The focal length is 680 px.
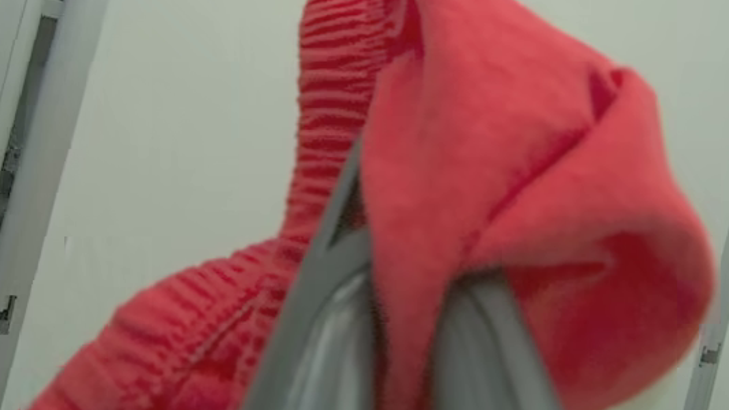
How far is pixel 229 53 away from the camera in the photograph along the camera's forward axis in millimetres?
625

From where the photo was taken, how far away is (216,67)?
62.2 centimetres

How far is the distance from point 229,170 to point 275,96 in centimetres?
8.4

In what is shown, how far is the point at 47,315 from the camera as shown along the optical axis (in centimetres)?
61.3

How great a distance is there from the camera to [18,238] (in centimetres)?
58.7

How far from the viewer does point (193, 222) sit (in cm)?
65.3

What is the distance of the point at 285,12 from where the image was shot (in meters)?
0.64

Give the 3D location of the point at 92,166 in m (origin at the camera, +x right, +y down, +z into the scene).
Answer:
(-0.237, -0.035, 0.596)

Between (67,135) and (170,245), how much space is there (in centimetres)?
13.7

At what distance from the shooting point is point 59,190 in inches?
23.22

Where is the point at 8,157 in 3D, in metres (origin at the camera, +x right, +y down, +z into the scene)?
(-0.295, -0.040, 0.569)

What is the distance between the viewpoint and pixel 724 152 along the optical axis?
1.04 m

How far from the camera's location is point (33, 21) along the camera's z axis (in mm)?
546

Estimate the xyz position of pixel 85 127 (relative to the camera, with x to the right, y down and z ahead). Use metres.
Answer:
(-0.240, -0.068, 0.586)
